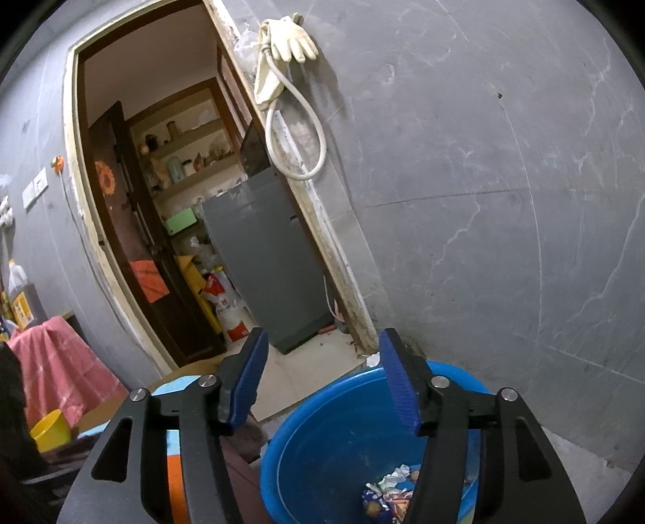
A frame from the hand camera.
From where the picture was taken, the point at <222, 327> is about 63.0 in away.
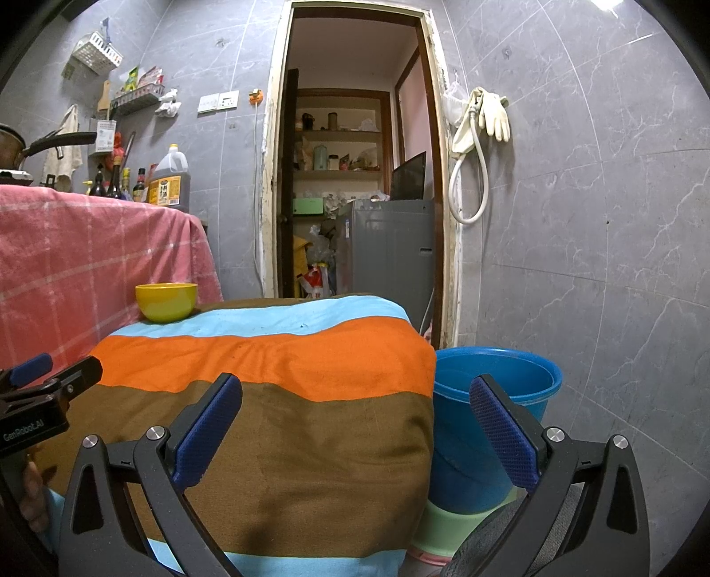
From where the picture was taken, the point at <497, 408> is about 3.3 in away.
